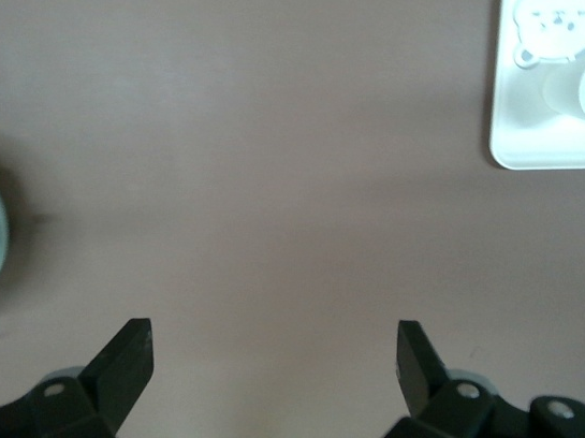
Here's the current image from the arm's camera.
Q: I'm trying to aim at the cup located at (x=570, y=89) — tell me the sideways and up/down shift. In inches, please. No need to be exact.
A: 12 inches right / 5 inches up
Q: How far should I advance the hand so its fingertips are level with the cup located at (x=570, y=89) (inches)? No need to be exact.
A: 11 inches
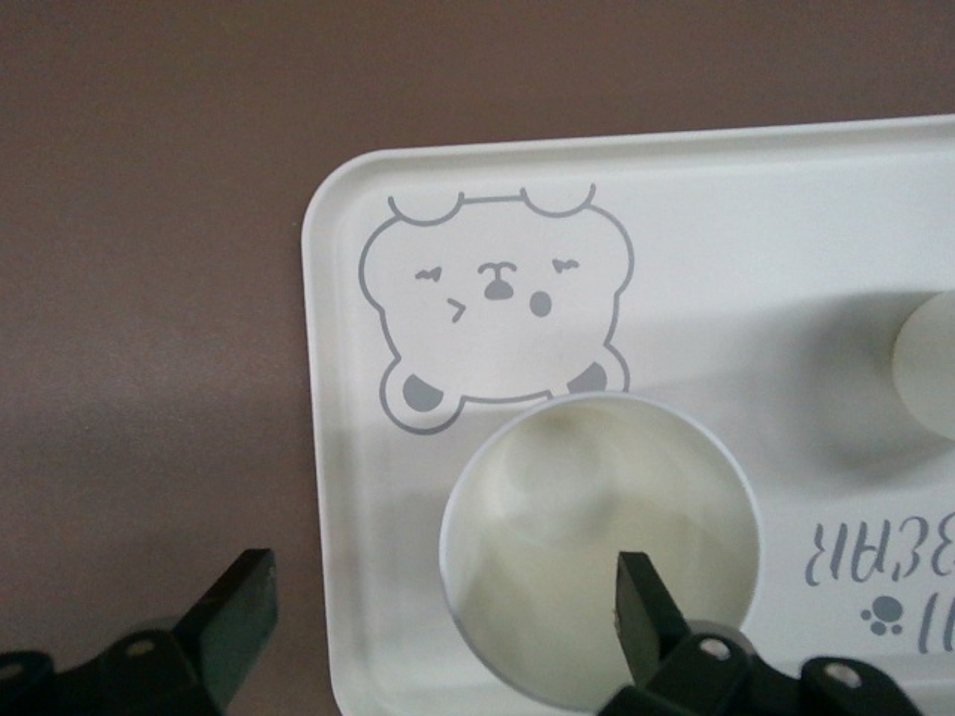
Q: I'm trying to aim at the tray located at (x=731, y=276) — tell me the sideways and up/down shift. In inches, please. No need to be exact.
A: 4 inches right / 4 inches up
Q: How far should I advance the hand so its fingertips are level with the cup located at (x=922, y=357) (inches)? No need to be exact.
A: 2 inches
